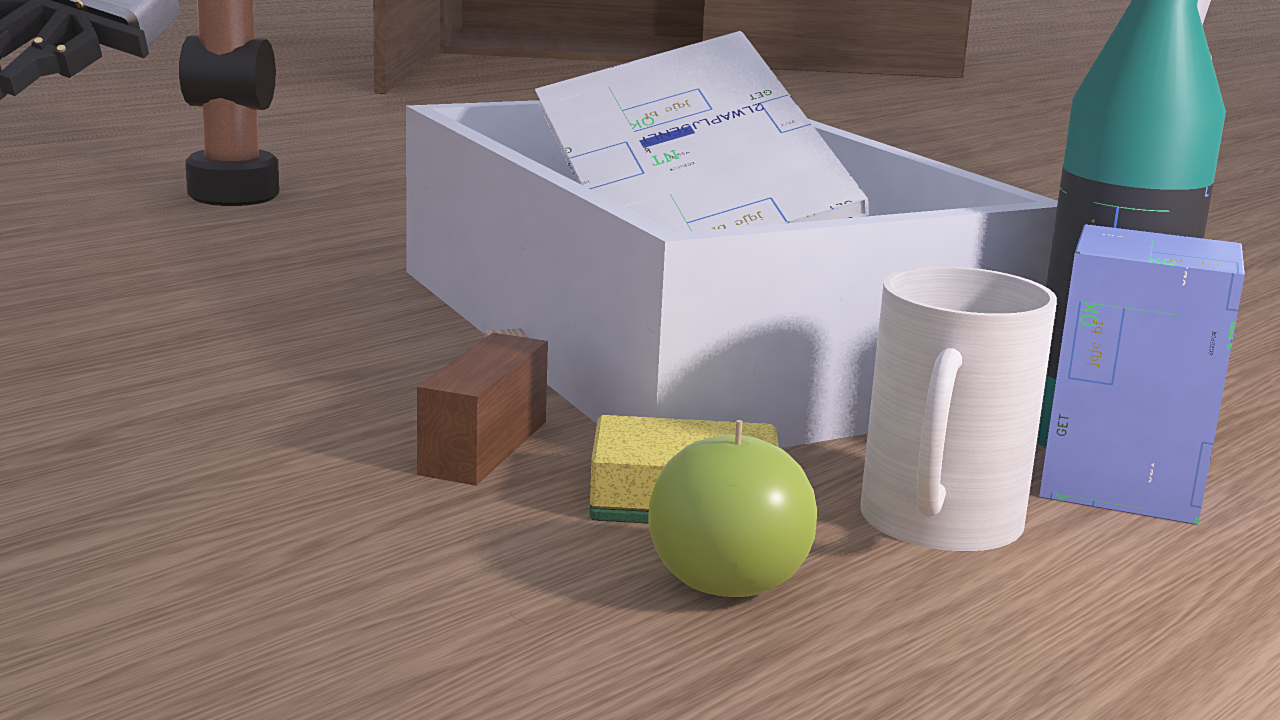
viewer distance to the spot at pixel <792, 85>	1.994 m
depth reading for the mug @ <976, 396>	0.676 m
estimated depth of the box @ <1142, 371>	0.727 m
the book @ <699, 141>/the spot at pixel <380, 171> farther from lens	the spot at pixel <380, 171>
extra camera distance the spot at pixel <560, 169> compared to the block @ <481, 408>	0.370 m
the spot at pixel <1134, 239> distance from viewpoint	0.749 m
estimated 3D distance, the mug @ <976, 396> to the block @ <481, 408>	0.235 m
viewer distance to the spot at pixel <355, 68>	1.959 m
